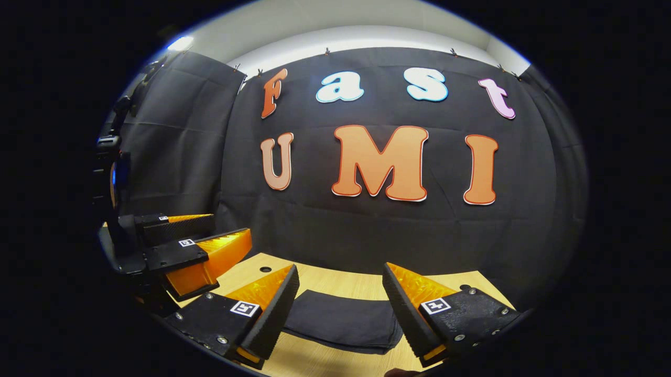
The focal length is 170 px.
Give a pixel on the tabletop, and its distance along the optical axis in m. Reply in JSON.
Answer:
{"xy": [336, 280], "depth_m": 0.630}

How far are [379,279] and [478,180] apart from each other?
61.5cm

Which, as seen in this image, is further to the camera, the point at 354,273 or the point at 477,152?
the point at 354,273

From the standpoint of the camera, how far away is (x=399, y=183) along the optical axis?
593 mm

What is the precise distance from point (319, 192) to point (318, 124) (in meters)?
0.343

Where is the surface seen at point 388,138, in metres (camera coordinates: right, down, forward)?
(0.196, -0.230, 0.581)

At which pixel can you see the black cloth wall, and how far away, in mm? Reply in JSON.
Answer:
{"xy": [367, 219], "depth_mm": 657}

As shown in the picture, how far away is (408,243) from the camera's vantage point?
61.5 cm

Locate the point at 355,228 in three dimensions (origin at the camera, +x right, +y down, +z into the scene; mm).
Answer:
(77, 169, 680)

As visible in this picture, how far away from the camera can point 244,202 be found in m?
0.885

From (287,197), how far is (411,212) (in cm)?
55.7

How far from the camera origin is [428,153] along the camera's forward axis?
54.0 cm

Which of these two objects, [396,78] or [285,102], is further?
[285,102]

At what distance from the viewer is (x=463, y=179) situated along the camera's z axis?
504 millimetres

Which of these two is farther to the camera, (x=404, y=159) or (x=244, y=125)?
(x=244, y=125)

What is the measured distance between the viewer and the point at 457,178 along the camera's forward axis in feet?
1.683

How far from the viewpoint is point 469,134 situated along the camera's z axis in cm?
46.8

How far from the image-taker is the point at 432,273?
1.939 feet

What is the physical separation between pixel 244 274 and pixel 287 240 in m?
0.307
